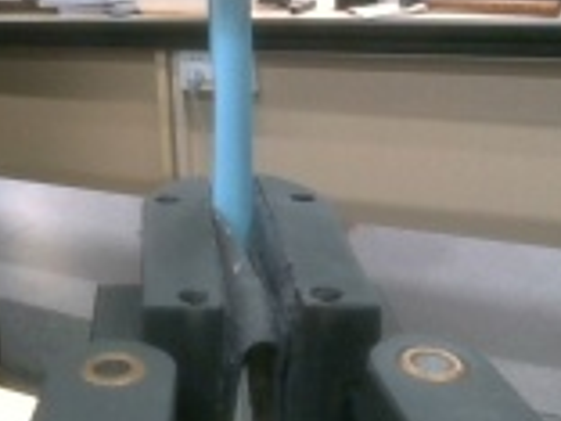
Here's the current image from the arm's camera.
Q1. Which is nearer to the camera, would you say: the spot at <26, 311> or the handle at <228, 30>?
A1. The handle at <228, 30> is in front.

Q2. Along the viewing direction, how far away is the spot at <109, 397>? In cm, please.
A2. Its depth is about 6.7 cm.

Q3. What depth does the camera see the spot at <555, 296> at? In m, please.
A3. The camera is 1.995 m from the spot at <555, 296>.

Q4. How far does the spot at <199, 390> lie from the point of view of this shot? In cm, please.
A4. That's 8.1 cm.

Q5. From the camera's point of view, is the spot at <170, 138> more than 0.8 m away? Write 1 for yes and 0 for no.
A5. 1

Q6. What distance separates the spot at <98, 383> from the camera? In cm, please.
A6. About 6.8 cm from the camera.

